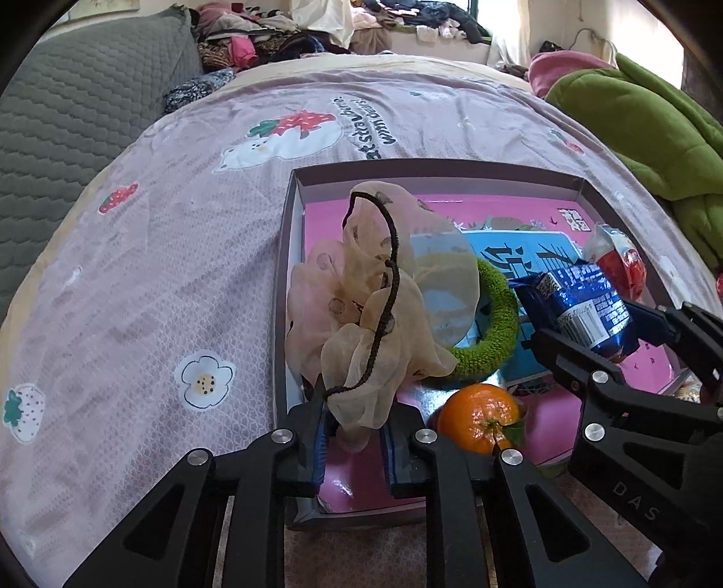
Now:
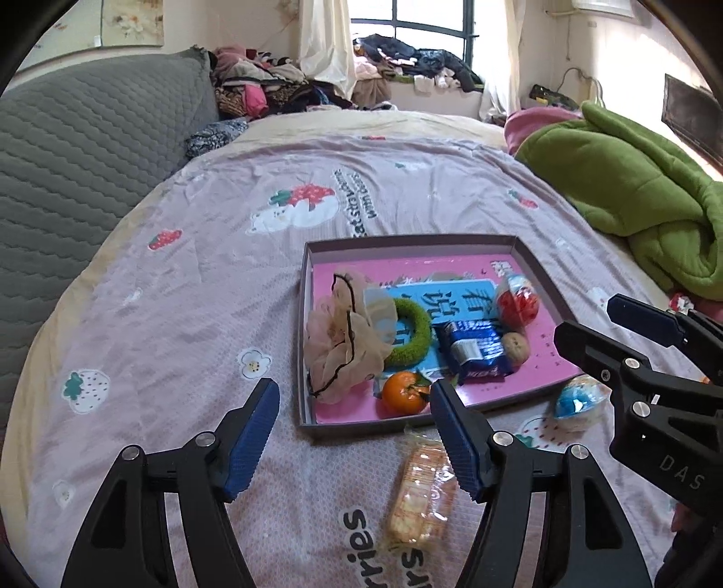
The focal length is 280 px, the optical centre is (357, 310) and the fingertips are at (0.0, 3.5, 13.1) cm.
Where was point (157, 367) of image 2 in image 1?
[85, 381]
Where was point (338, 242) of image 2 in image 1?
[343, 166]
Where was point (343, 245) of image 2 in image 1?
[350, 172]
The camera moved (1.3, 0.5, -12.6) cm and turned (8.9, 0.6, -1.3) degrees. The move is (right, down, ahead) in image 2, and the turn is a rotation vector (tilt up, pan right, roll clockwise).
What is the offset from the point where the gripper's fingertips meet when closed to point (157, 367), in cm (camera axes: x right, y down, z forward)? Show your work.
Same point in image 1: (85, 381)
Lens distortion: too large to triangulate
Depth ~ 23.8 cm
Right of the camera ~ -21.3 cm
Down from the camera ~ 6.1 cm
Offset = (right, down, depth) - fingertips = (-21.3, 6.1, 23.8) - (0.0, 3.5, 13.1) = (-21.3, 2.6, 10.7) cm
Between the fingers? no
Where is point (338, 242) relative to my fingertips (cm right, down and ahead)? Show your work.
Same point in image 1: (343, 166)
Lens distortion: too large to triangulate
Depth ~ 33.7 cm
Right of the camera ~ -2.3 cm
Down from the camera ~ -8.4 cm
Offset = (right, down, depth) - fingertips = (-2.3, -8.4, 33.7) - (0.0, 3.5, 13.1) = (-2.3, -11.9, 20.6) cm
Between the fingers? no
